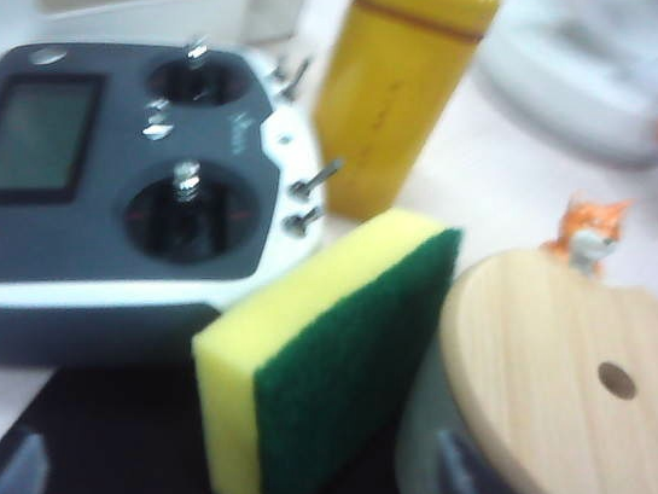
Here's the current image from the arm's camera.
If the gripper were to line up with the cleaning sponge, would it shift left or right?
right
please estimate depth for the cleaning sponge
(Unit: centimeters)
15.5cm
